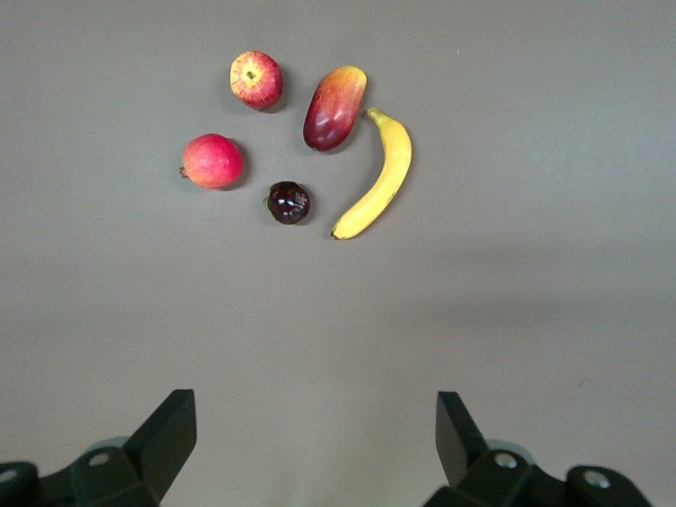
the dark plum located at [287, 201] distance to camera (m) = 0.559
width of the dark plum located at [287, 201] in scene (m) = 0.061
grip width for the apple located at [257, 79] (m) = 0.067
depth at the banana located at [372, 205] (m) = 0.568
